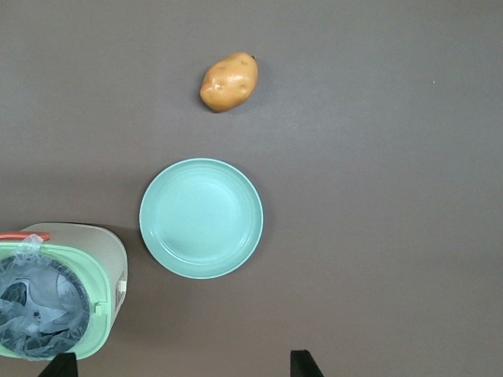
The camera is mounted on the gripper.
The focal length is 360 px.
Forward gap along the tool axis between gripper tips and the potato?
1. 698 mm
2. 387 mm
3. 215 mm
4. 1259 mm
2.
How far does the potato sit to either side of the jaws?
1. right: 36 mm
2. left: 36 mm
1.
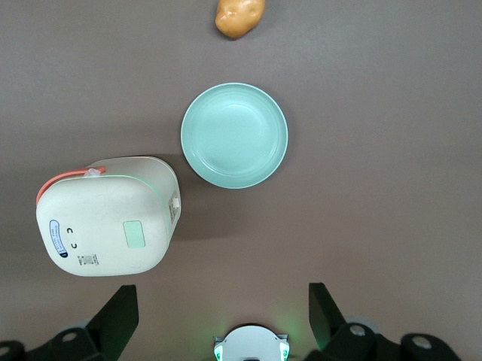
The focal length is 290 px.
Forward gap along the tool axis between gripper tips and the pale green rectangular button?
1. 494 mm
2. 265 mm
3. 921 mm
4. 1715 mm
2.
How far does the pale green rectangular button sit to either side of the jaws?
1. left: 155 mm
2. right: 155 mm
1.
